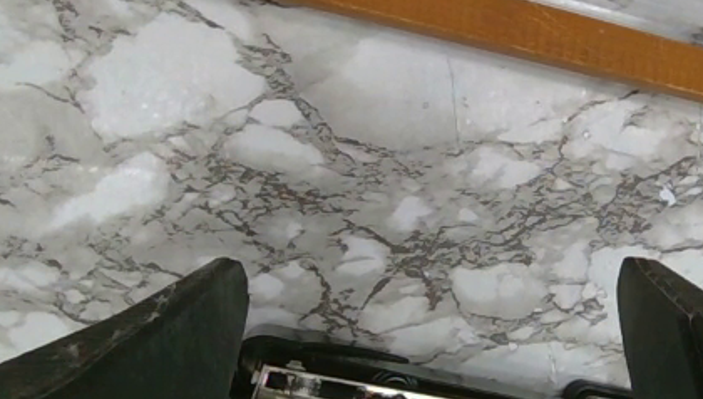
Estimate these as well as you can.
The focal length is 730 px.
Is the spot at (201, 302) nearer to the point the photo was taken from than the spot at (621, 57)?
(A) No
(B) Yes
B
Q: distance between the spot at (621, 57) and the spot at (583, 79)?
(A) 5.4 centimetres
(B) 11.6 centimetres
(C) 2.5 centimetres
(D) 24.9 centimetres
C
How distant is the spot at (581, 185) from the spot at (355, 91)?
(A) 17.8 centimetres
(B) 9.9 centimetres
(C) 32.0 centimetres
B
